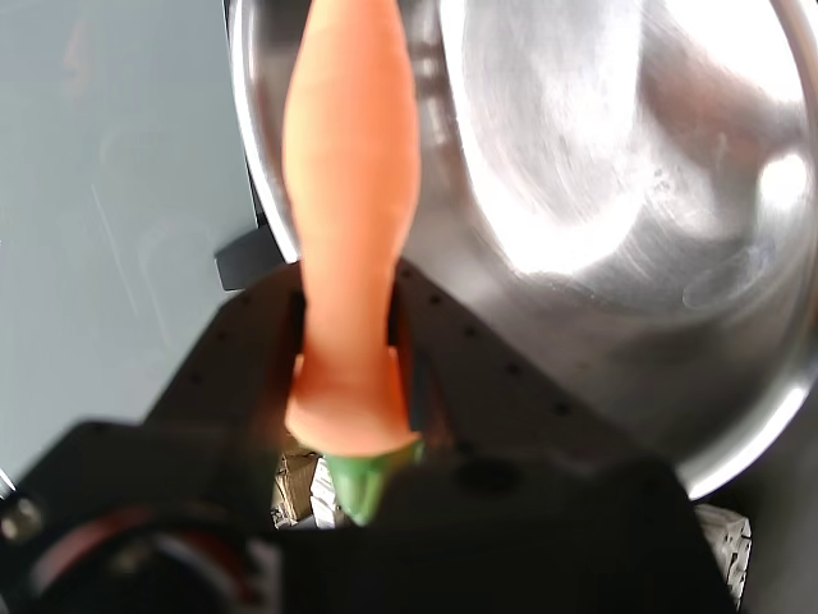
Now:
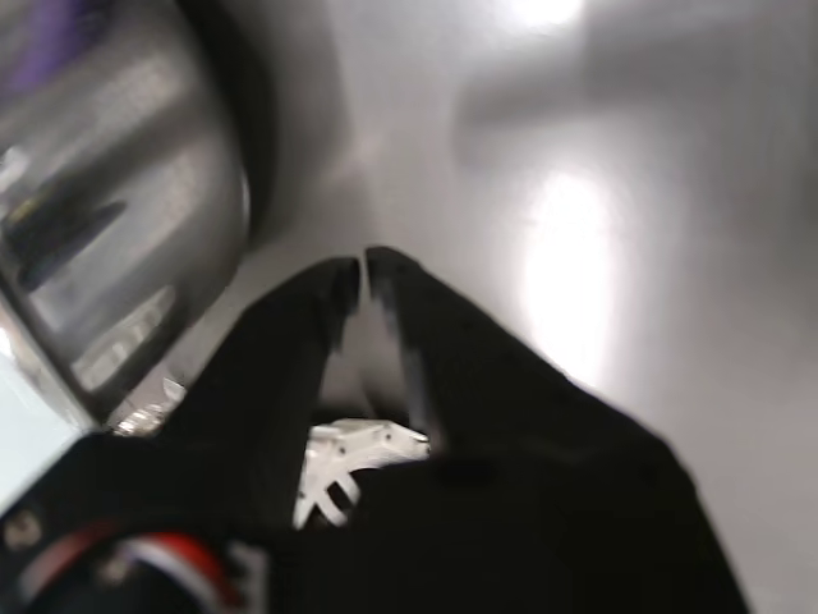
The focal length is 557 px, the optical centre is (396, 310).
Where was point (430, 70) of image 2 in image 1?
out of view
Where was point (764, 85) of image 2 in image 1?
out of view
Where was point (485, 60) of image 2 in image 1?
out of view
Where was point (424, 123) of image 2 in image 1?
out of view
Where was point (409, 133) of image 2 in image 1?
out of view
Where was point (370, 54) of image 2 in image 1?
out of view
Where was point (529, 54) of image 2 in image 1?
out of view
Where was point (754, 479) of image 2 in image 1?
out of view
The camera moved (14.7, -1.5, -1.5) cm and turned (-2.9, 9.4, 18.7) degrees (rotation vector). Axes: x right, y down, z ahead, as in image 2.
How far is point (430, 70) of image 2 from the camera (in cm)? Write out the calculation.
Match in image 1: out of view, so can't triangulate
Estimated depth ~ 13.0 cm
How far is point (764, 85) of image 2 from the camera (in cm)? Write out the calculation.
Match in image 1: out of view, so can't triangulate
Estimated depth ~ 8.4 cm
